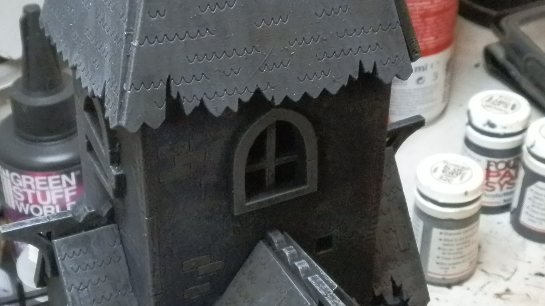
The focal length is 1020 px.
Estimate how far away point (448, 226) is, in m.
0.427
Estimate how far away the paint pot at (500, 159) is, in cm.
46.3
